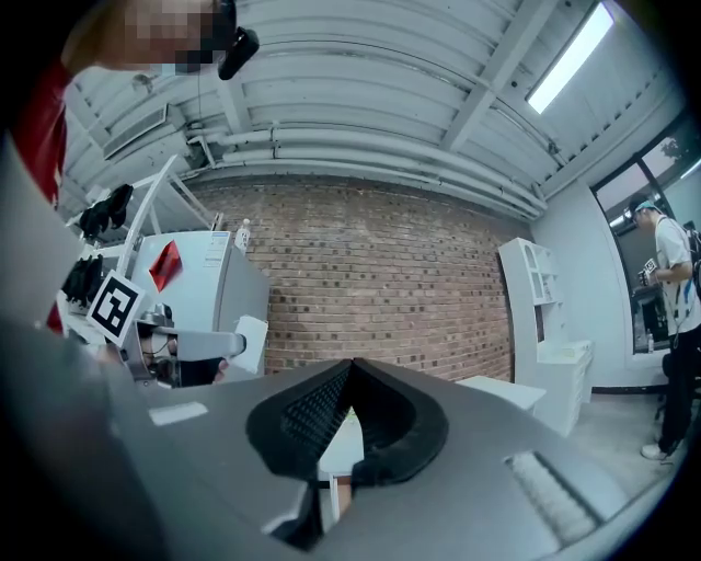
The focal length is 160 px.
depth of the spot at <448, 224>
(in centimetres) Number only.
142.3
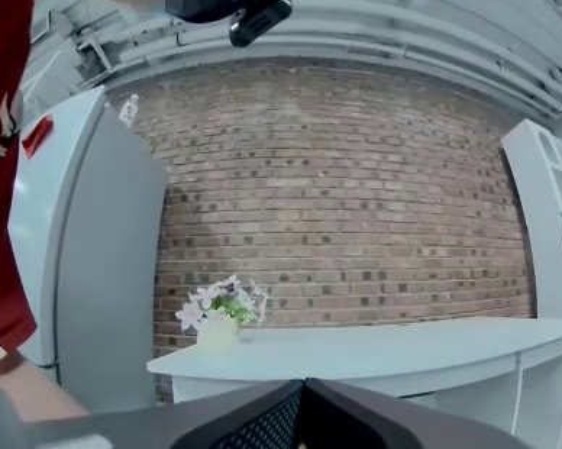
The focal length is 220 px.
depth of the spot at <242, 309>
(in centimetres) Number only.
53.2
